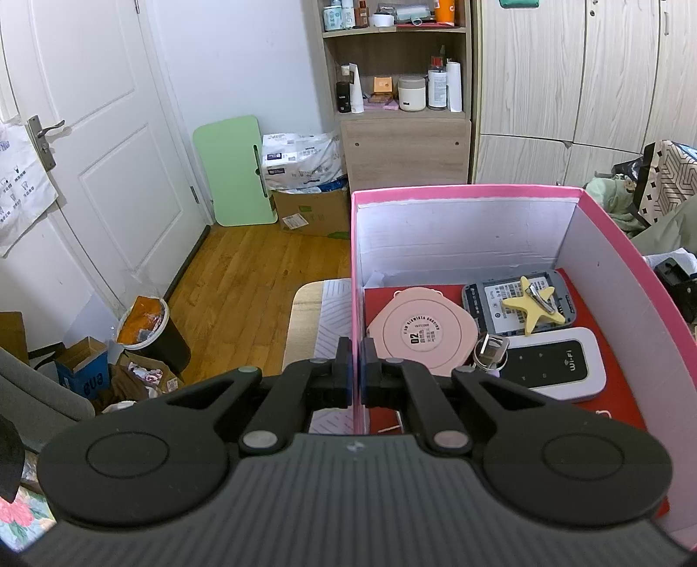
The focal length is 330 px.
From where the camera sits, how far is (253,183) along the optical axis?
61.76 inches

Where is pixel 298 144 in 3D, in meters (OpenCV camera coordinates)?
(-0.230, -0.522, 1.280)

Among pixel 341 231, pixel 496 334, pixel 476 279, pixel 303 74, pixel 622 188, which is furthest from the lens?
pixel 341 231

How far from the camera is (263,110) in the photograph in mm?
1375

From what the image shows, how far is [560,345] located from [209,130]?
1686mm

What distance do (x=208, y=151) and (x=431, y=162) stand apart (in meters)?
1.123

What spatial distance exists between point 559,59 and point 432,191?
3.329ft

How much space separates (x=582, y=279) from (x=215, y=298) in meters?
1.399

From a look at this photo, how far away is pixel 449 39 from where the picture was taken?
95.9 cm

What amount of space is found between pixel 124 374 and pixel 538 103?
1.673 meters

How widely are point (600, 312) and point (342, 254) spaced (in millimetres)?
1289

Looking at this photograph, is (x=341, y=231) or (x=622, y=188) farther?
(x=341, y=231)

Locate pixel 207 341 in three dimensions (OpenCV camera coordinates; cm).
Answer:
(-58.7, 29.3, 119.5)

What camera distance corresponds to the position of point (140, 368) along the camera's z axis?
929 millimetres

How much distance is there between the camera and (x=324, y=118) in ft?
4.507

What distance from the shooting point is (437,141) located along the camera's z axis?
105.9 centimetres

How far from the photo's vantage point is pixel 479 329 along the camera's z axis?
23.8cm

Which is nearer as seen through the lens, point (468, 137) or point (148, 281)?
point (468, 137)

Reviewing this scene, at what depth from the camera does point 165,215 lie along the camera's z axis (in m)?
1.380

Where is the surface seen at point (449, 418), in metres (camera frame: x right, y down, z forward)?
(0.022, 0.034, 0.065)

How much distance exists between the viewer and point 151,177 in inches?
49.40

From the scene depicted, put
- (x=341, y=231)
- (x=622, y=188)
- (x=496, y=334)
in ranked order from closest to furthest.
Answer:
(x=496, y=334) → (x=622, y=188) → (x=341, y=231)

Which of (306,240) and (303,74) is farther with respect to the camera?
(306,240)
